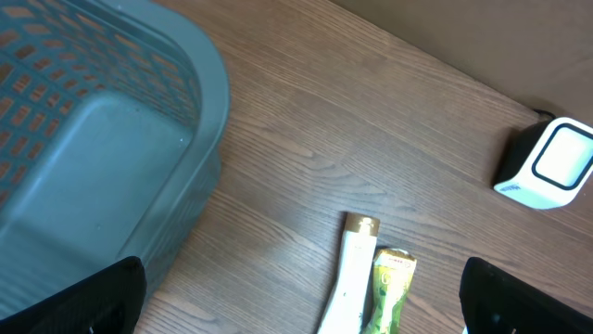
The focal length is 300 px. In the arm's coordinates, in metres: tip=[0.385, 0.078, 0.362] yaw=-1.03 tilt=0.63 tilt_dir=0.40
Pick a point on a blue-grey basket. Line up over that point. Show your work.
Blue-grey basket: at (114, 210)
Going straight down, the gripper lands at: (272, 230)
Gap right in the picture ≈ -0.228 m
Gap up in the picture ≈ 0.027 m
Picture right, in the arm's axes = (cos(yaw), sin(yaw)) = (cos(-1.03), sin(-1.03)) = (0.515, -0.857)
Picture up, in the arm's axes = (-sin(yaw), cos(yaw)) = (0.857, 0.515)
Move = gap right × picture right + gap up × picture up = -0.228 × (0.515, -0.857) + 0.027 × (0.857, 0.515) = (-0.094, 0.209) m
Goal = tip + move = (0.385, 0.078) + (-0.094, 0.209) = (0.291, 0.287) m
Length of the move = √((-0.094)² + 0.209²) = 0.229 m
Lined up before the move (within 0.02 m)? 0.229 ≥ 0.02, so no
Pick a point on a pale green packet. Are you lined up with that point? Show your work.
Pale green packet: at (394, 263)
Going straight down, the gripper lands at: (272, 230)
Gap right in the picture ≈ 0.170 m
Gap up in the picture ≈ -0.043 m
Picture right, in the arm's axes = (cos(yaw), sin(yaw)) = (cos(-1.03), sin(-1.03)) = (0.515, -0.857)
Picture up, in the arm's axes = (-sin(yaw), cos(yaw)) = (0.857, 0.515)
Move = gap right × picture right + gap up × picture up = 0.170 × (0.515, -0.857) + (-0.043) × (0.857, 0.515) = (0.051, -0.168) m
Goal = tip + move = (0.385, 0.078) + (0.051, -0.168) = (0.436, -0.090) m
Length of the move = √(0.051² + (-0.168)²) = 0.176 m
Lined up (within 0.02 m)? 0.176 ≥ 0.02, so no
